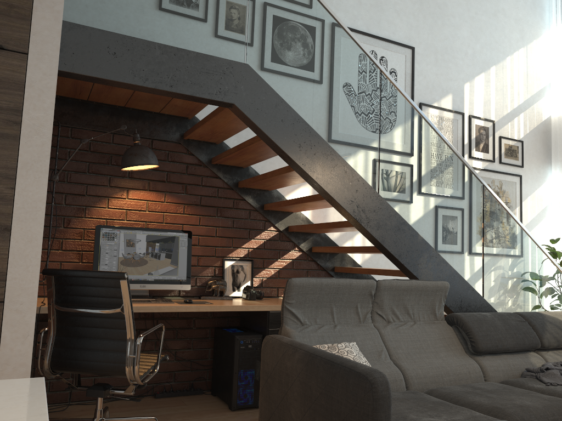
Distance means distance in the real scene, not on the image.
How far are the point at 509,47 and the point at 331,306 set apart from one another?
15.2 feet

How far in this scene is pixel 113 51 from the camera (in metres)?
2.62

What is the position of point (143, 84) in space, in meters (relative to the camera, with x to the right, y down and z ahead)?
(-0.76, -0.69, 2.68)

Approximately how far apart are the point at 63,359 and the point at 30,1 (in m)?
1.81

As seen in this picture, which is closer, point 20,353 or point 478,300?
point 20,353

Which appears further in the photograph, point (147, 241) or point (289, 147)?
point (147, 241)

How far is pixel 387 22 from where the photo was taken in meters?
5.09

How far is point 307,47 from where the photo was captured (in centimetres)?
324

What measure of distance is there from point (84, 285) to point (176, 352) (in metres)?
1.51

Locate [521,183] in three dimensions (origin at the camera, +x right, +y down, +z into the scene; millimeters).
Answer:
(2891, -326, 5847)

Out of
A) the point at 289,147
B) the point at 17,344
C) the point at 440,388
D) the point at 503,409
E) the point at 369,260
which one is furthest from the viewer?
the point at 369,260

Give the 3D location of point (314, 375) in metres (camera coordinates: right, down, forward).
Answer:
(0.16, 0.77, 2.27)

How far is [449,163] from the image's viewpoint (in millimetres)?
3755

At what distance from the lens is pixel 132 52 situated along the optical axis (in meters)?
2.66

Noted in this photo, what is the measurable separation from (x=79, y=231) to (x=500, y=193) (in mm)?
4569

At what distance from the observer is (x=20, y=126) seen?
7.37 feet

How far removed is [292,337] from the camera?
2.77 meters

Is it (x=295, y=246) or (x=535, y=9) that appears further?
(x=535, y=9)

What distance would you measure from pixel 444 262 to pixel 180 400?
2.23 metres

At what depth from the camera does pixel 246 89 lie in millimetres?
2964

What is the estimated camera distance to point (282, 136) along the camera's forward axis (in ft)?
10.0

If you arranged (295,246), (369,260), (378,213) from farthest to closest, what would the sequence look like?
1. (369,260)
2. (295,246)
3. (378,213)

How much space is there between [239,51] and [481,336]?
2.43 metres
